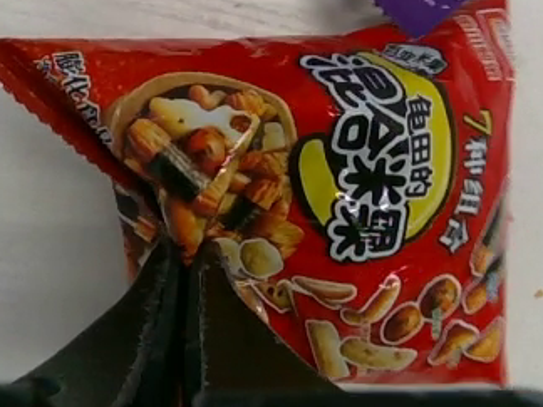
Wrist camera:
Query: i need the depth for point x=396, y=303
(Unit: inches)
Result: 5.9in
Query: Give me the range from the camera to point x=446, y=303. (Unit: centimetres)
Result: 15.6cm
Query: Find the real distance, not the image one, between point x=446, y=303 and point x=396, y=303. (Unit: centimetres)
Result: 1.4cm
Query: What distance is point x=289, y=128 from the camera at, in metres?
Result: 0.130m
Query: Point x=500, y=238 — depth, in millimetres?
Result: 162mm
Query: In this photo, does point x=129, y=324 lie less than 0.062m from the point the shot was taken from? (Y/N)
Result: N
